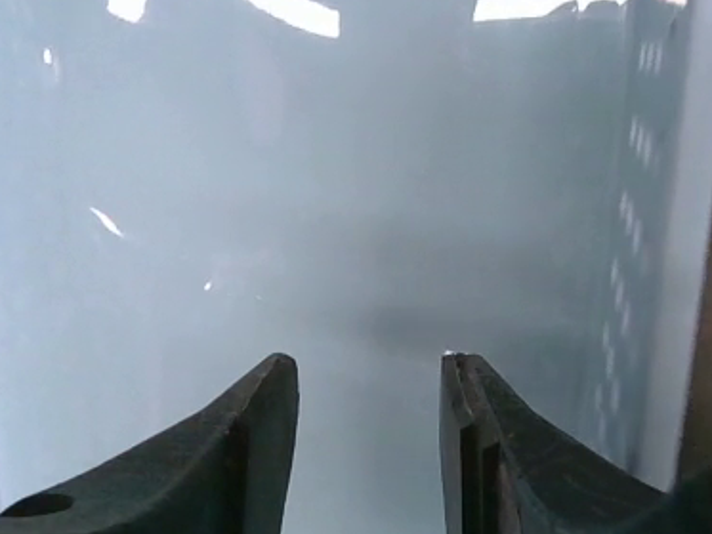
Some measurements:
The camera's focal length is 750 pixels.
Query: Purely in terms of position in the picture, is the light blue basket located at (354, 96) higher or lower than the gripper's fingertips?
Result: higher
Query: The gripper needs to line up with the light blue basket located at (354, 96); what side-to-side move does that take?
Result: 0.4cm to the left
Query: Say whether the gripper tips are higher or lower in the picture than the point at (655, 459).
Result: higher
